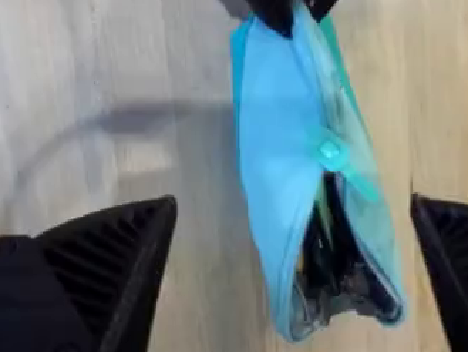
Q: how wide would u say the bag is
Measure in cm. Answer in JSON.
A: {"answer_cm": 8.9}
Q: How long is the bag from one end to the other? Measure in cm. Answer in JSON.
A: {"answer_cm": 19.9}
Q: How far back from the lens is the bag? Measure in cm. Answer in JSON.
A: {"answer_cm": 36.5}
